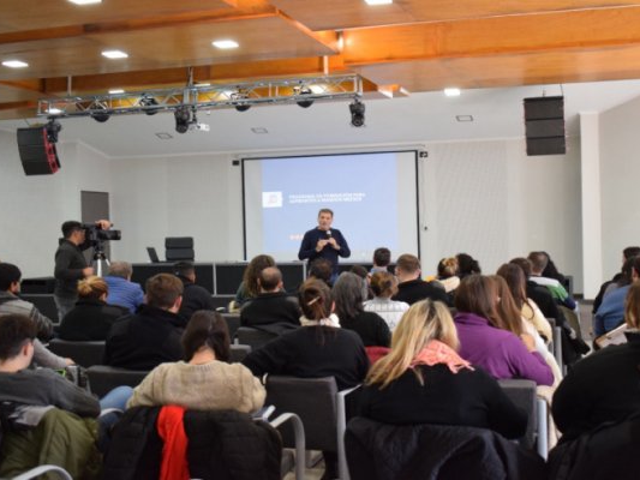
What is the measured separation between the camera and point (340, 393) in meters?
3.40

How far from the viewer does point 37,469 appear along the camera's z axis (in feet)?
7.58

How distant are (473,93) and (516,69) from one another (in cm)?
307

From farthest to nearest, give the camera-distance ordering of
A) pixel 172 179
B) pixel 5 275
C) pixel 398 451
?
pixel 172 179 > pixel 5 275 > pixel 398 451

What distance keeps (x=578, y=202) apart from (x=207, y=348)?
1057 centimetres

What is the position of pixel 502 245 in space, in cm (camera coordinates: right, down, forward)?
(288, 9, 1277)

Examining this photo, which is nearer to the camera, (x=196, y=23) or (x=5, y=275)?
(x=5, y=275)

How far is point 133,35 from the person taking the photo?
6398mm

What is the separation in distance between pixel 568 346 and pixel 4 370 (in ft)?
13.1

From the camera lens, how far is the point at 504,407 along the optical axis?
7.92ft

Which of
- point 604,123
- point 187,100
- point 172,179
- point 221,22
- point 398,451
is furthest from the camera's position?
point 172,179

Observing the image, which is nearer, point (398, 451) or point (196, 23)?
point (398, 451)

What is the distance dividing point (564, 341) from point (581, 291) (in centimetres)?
725

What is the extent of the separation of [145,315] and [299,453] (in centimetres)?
112

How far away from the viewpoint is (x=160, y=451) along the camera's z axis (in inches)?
108

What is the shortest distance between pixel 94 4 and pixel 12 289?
6.40 ft

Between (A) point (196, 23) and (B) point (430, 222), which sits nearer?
(A) point (196, 23)

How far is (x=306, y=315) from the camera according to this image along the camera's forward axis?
144 inches

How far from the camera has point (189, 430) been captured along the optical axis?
269 cm

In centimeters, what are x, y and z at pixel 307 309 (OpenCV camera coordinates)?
(-5, 31, 361)

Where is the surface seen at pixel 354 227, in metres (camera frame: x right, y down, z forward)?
(0.57, -0.21, 13.32)

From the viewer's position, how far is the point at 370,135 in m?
12.8

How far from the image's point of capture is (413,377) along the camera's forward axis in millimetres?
2393
